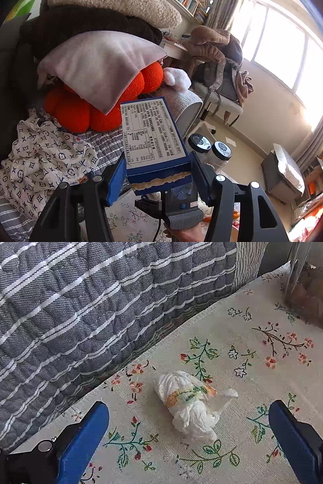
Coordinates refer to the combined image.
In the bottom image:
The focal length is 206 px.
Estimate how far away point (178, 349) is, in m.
0.174
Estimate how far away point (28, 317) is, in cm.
9.7
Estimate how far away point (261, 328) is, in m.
0.182
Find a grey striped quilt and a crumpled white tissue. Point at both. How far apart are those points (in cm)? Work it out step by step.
Grey striped quilt: at (84, 257), depth ≈ 10.3 cm
Crumpled white tissue: at (190, 406), depth ≈ 12.5 cm
Difference across the image ≈ 11.2 cm
Depth difference = 12.5 - 10.3 = 2.2 cm
Total distance = √(difference across the image² + depth difference²) = √(11.2² + 2.2²) = 11.4 cm
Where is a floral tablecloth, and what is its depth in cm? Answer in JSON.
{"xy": [223, 479], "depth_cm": 12.1}
